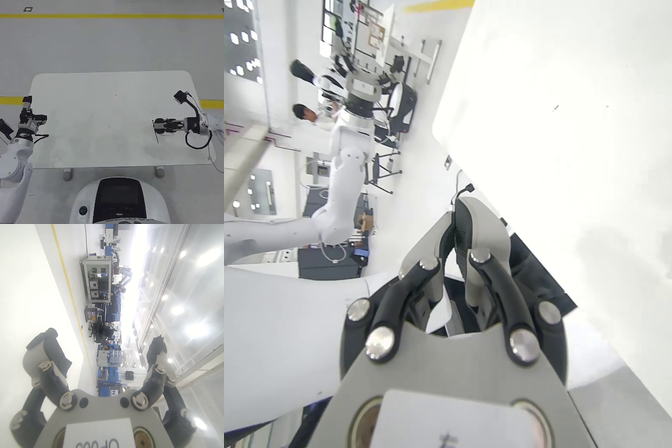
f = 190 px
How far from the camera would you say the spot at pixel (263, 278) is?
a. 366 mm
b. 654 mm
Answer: a. 366 mm
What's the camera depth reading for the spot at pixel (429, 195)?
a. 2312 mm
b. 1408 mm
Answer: a. 2312 mm
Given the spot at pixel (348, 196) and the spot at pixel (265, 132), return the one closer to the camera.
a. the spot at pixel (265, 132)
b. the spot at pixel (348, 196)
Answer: b. the spot at pixel (348, 196)
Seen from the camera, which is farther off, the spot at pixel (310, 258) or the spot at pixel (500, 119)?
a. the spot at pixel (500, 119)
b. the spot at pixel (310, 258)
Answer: b. the spot at pixel (310, 258)
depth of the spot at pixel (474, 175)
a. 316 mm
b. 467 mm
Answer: b. 467 mm
